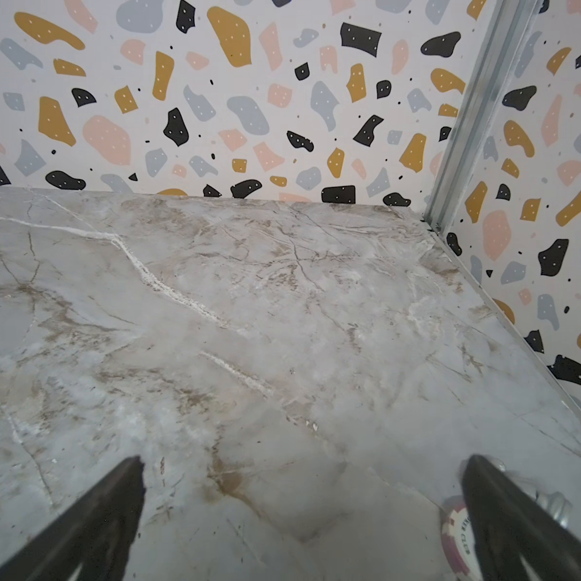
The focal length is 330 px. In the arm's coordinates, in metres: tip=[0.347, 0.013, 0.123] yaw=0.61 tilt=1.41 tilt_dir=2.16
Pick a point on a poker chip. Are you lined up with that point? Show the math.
Poker chip: pixel (457, 538)
Where the gripper would land if lowered straight down: below the image
Offset right in the image ~ 0.100 m
Offset up in the image ~ 0.022 m
Image right, in the arm's axes = (cos(yaw), sin(yaw)) = (cos(0.61), sin(0.61)) = (0.820, 0.573)
Image up, in the arm's axes = (-sin(yaw), cos(yaw)) = (-0.573, 0.820)
Move = offset right * image right + offset up * image up = 0.100 * (0.820, 0.573) + 0.022 * (-0.573, 0.820) = (0.069, 0.075) m
New position = tip + move = (0.347, 0.013) + (0.069, 0.075) = (0.416, 0.088) m
Length of the move = sqrt(0.069**2 + 0.075**2) = 0.102 m
Lined up (within 0.02 m)? 0.102 >= 0.02, so no
